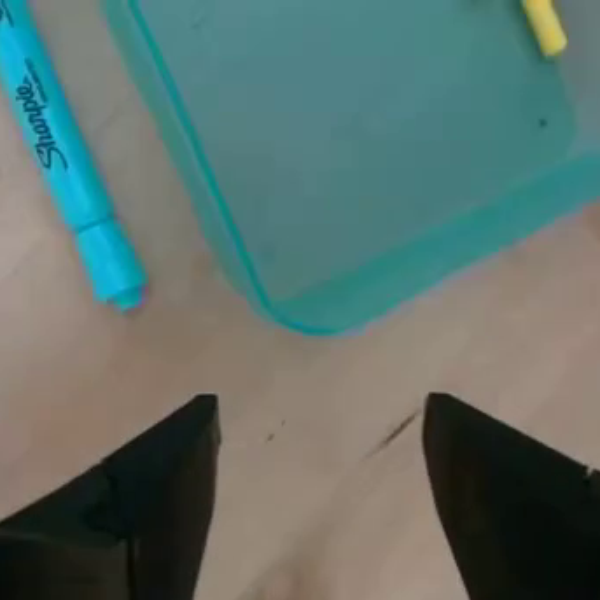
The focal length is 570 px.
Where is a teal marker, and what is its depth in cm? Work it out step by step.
Pixel: (58, 144)
Opposite edges: (35, 160), (83, 139)
Size in pixels = √((83 − 35)² + (160 − 139)²) = 52 px
Physical size ≈ 1.7 cm
Distance from the camera = focal length × physical size / size in pixels = 570 × 1.7 / 52 = 18.6 cm
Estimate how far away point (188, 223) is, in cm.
20.5
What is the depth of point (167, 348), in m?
0.203
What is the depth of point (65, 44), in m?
0.194
